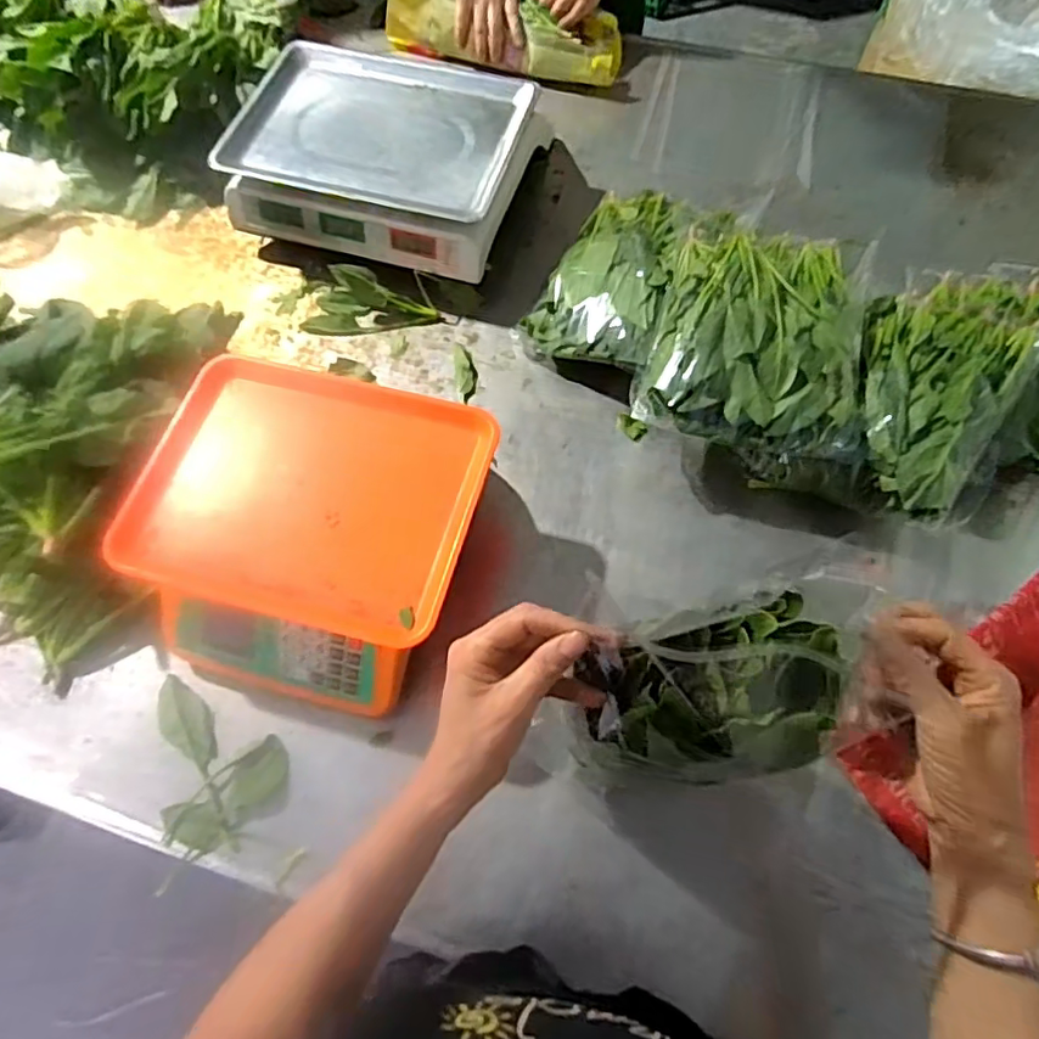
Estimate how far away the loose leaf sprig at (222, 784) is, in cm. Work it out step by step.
Edge pixels: (186, 683), (187, 860)
Actual size ≈ 16.0 cm
Size in pixels = √((187 - 186)² + (860 - 683)²) = 177 px
Focal length ≈ 680 px
Depth = focal length · actual size / size in pixels = 680 · 16.0 / 177 = 61.5 cm
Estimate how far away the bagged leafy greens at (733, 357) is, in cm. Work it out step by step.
Edge pixels: (630, 387), (859, 387)
Actual size ≈ 23.0 cm
Size in pixels = 859 - 630 = 229 px
Depth = focal length · actual size / size in pixels = 680 · 23.0 / 229 = 68.3 cm
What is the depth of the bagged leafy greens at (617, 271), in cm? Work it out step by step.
Edge pixels: (645, 191), (585, 362)
Actual size ≈ 21.2 cm
Size in pixels = √((645 - 585)² + (362 - 191)²) = 181 px
Depth = focal length · actual size / size in pixels = 680 · 21.2 / 181 = 79.6 cm
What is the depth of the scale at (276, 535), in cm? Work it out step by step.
Edge pixels: (136, 476), (450, 585)
Actual size ≈ 31.8 cm
Size in pixels = √((450 - 136)² + (585 - 476)²) = 332 px
Depth = focal length · actual size / size in pixels = 680 · 31.8 / 332 = 65.1 cm
